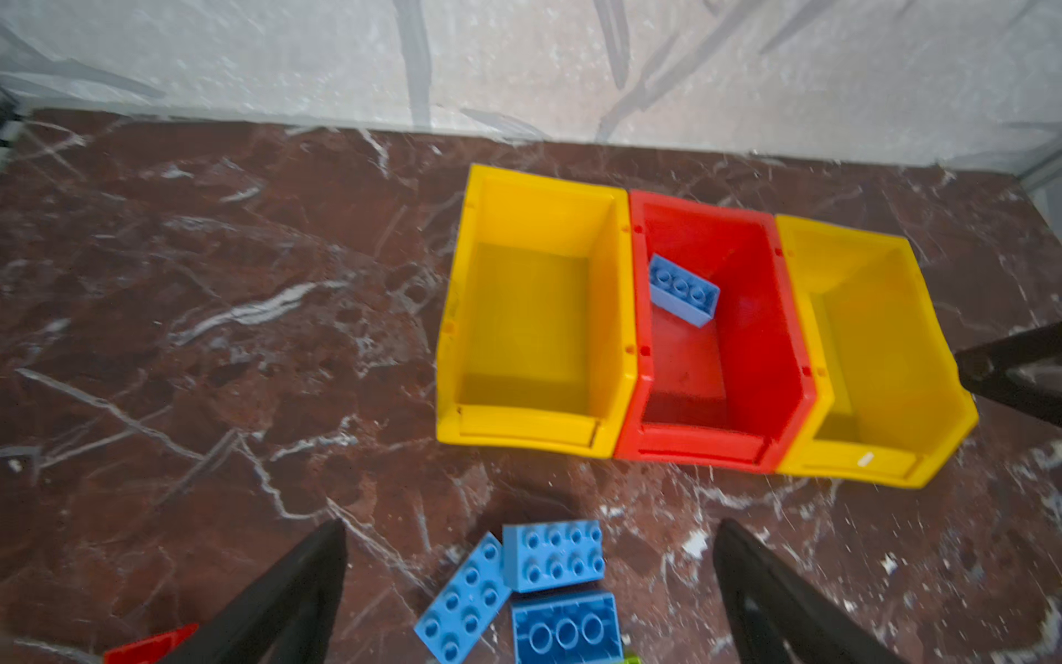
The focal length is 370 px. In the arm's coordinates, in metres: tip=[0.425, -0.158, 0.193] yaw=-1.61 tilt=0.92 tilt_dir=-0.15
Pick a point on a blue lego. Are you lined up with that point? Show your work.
Blue lego: pixel (451, 626)
Spot straight below the gripper: (489, 532)
Offset right in the image ≈ -0.020 m
Offset up in the image ≈ -0.046 m
Image right, in the arm's axes = (cos(yaw), sin(yaw)) = (cos(-1.61), sin(-1.61)) = (-0.039, -0.999)
Image up, in the arm's axes = (-sin(yaw), cos(yaw)) = (0.999, -0.039)
Move = offset right * image right + offset up * image up = -0.020 * (-0.039, -0.999) + (-0.046) * (0.999, -0.039) = (-0.045, 0.022) m
Goal = tip + move = (0.425, -0.158) + (-0.045, 0.022) = (0.380, -0.136) m
Length of the move = sqrt((-0.045)^2 + 0.022^2) = 0.050 m
Lined up (within 0.02 m)? 0.050 >= 0.02, so no
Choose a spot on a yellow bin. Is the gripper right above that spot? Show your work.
Yellow bin: pixel (536, 363)
Spot straight below the gripper: (489, 532)
Offset right in the image ≈ 0.036 m
Offset up in the image ≈ 0.114 m
Image right, in the arm's axes = (cos(yaw), sin(yaw)) = (cos(-1.61), sin(-1.61)) = (-0.039, -0.999)
Image up, in the arm's axes = (-sin(yaw), cos(yaw)) = (0.999, -0.039)
Move = offset right * image right + offset up * image up = 0.036 * (-0.039, -0.999) + 0.114 * (0.999, -0.039) = (0.112, -0.040) m
Goal = tip + move = (0.425, -0.158) + (0.112, -0.040) = (0.537, -0.198) m
Length of the move = sqrt(0.112^2 + (-0.040)^2) = 0.119 m
Lined up (within 0.02 m)? 0.119 >= 0.02, so no
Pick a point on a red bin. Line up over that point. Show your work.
Red bin: pixel (724, 388)
Spot straight below the gripper: (489, 532)
Offset right in the image ≈ 0.198 m
Offset up in the image ≈ 0.099 m
Image right, in the arm's axes = (cos(yaw), sin(yaw)) = (cos(-1.61), sin(-1.61)) = (-0.039, -0.999)
Image up, in the arm's axes = (-sin(yaw), cos(yaw)) = (0.999, -0.039)
Move = offset right * image right + offset up * image up = 0.198 * (-0.039, -0.999) + 0.099 * (0.999, -0.039) = (0.091, -0.202) m
Goal = tip + move = (0.425, -0.158) + (0.091, -0.202) = (0.516, -0.360) m
Length of the move = sqrt(0.091^2 + (-0.202)^2) = 0.222 m
Lined up already (within 0.02 m)? 0.222 >= 0.02, so no
